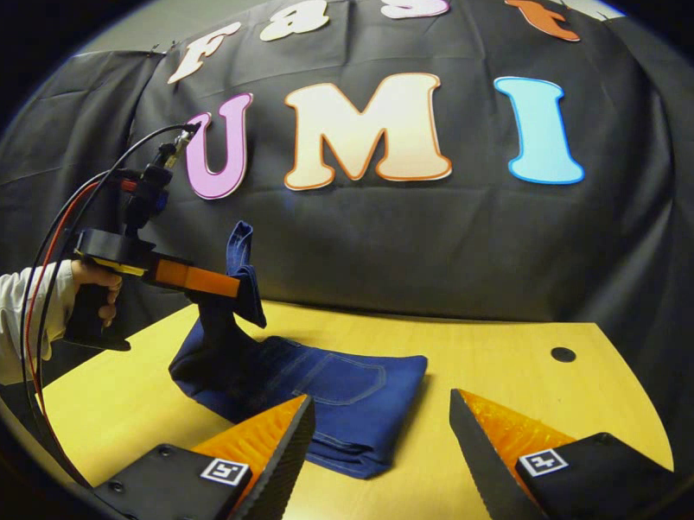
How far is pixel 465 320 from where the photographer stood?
59.5 cm

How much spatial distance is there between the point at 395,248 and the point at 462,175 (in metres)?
0.23

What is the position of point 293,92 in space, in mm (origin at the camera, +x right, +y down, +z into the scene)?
(-150, -484, 579)

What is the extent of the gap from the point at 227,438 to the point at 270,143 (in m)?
0.69

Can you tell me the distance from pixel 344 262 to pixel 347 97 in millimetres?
453

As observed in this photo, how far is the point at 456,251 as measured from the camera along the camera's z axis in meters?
0.55

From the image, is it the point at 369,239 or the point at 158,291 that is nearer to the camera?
the point at 369,239

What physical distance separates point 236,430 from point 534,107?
703mm

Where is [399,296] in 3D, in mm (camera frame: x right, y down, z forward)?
(124, 99, 642)

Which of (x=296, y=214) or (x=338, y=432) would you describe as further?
(x=296, y=214)

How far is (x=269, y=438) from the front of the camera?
0.09 metres

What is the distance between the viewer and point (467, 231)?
0.53 m

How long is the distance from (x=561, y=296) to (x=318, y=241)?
596 mm

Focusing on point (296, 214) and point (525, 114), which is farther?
point (296, 214)

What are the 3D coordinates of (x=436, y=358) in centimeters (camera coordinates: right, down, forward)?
(16.6, 20.9, 47.0)

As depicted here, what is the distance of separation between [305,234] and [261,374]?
0.39 metres

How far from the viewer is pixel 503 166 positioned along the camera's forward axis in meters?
0.46

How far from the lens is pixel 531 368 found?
0.38 m

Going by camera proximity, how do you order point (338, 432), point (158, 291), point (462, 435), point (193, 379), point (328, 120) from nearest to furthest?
1. point (462, 435)
2. point (338, 432)
3. point (193, 379)
4. point (328, 120)
5. point (158, 291)

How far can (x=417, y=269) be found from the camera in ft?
1.97

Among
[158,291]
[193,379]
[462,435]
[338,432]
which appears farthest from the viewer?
[158,291]

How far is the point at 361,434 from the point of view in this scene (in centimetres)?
25.7

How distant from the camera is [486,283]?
54.7 cm
